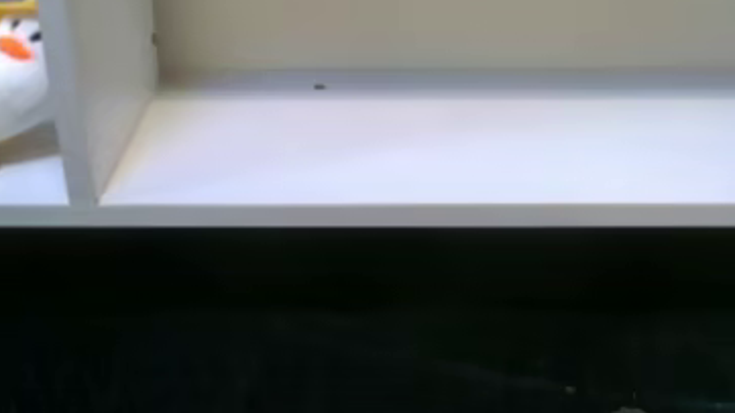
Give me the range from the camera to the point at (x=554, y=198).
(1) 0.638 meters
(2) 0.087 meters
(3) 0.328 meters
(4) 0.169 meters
3
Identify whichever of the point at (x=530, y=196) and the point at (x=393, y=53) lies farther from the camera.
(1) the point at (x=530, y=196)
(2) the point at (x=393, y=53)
2
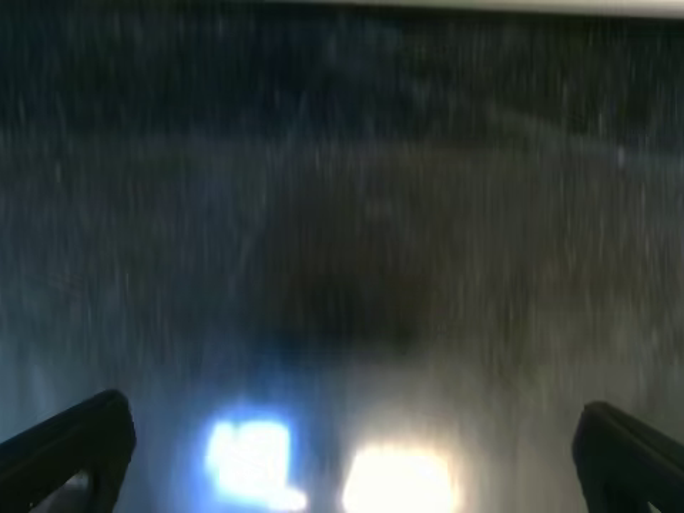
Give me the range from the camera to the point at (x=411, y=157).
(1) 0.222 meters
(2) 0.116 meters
1
